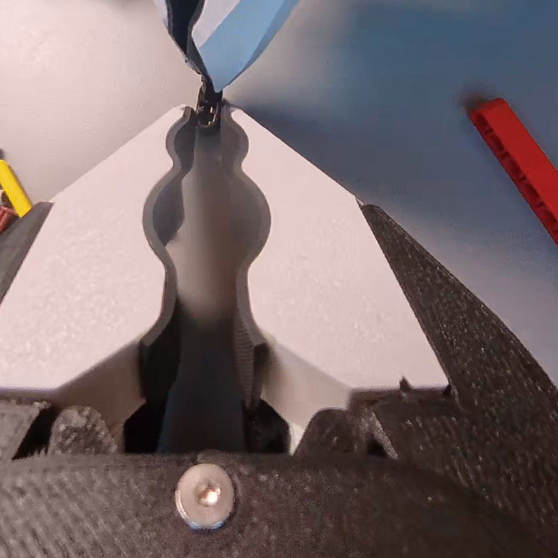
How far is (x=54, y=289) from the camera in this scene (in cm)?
7.6

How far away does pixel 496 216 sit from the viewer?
0.492ft

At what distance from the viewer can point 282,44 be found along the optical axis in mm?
149

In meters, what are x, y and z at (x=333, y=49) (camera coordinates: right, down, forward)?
(0.017, -0.075, 0.150)

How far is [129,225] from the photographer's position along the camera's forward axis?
8.8 cm

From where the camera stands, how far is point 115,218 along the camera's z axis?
0.290ft

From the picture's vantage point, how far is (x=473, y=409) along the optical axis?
2.84 inches

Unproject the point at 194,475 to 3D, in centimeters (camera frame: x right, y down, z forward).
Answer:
(-1.0, 1.9, 5.8)

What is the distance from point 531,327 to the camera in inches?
5.87

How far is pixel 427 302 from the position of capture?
0.08 m

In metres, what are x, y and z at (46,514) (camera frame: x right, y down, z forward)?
(-0.024, 0.022, 0.053)

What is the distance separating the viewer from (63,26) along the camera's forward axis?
5.73 inches
